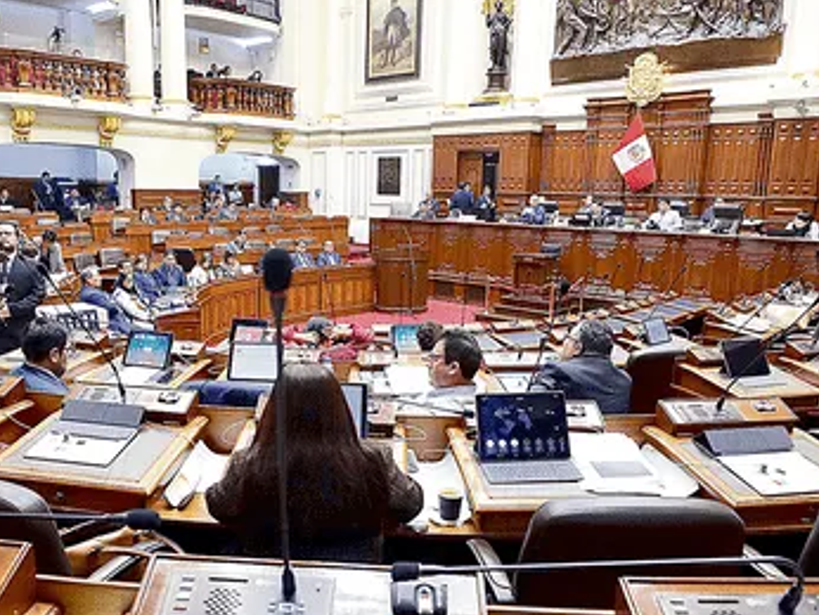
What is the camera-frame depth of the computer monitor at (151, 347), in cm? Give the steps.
Edges: (124, 349), (172, 349)
True size parallel to the image plane: about 26.9 cm
Size in pixels = 172 - 124 = 48 px
Focal length: about 680 px
Distance = focal length * true size / size in pixels = 680 * 26.9 / 48 = 381.1 cm
